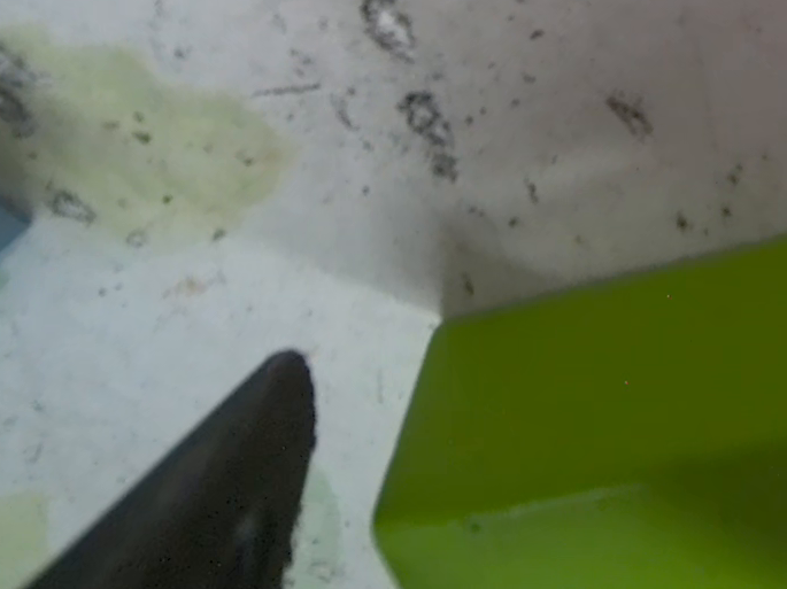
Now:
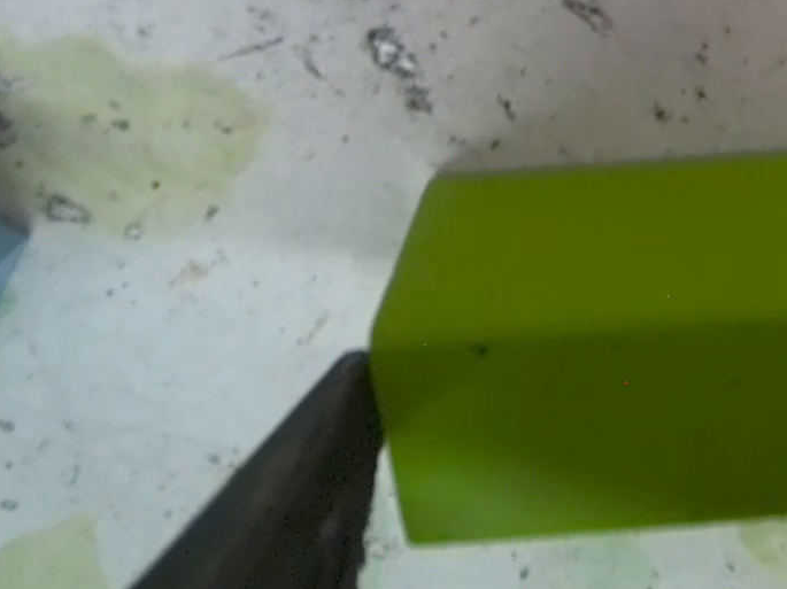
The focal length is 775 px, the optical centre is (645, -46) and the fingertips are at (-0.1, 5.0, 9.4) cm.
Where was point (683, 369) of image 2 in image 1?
[676, 510]
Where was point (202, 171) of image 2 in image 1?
[216, 195]
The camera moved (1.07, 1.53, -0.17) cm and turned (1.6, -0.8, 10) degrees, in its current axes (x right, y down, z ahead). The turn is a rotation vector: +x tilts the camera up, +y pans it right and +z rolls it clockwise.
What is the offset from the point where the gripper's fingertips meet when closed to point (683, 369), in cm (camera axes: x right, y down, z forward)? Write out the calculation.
Match in image 1: (676, 510)
Lens distortion: small
Without the rotation = (676, 510) rotated by (-1.6, 0.8, -10) degrees = (788, 529)
Parallax in y = 529 - 369 = 160 px
Pixels from centre = 529 - (-46) = 575 px
Depth = (focal length · move down - pixels from centre · move ahead) / parallax = (775 · 1.53 - 575 · (-0.17)) / 160 = (1185.75 - (-97.75)) / 160 = 1283.5 / 160 = 8.0 cm
Right of the camera ≈ 0.4 cm
Down from the camera ≈ 4.0 cm
From the fingertips = (right, down, depth) - fingertips = (0.4, 4.0, 8.0) - (-0.1, 5.0, 9.4) = (0.5, -1.0, -1.4) cm
If I closed now, would that point be between the fingertips? maybe
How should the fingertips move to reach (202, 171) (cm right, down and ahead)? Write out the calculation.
Match in image 1: (216, 195)
Lens distortion: small
Without the rotation = (216, 195) rotated by (-1.6, 0.8, -10) degrees = (276, 287)
Parallax in y = 287 - 171 = 116 px
Pixels from centre = 287 - (-46) = 333 px
Depth = (focal length · move down - pixels from centre · move ahead) / parallax = (775 · 1.53 - 333 · (-0.17)) / 116 = (1185.75 - (-56.61)) / 116 = 1242.36 / 116 = 10.7 cm
Right of the camera ≈ -6.1 cm
Down from the camera ≈ 2.8 cm
From the fingertips = (right, down, depth) - fingertips = (-6.1, 2.8, 10.7) - (-0.1, 5.0, 9.4) = (-6.0, -2.2, 1.3) cm
If I closed now, would that point be between the fingertips? no
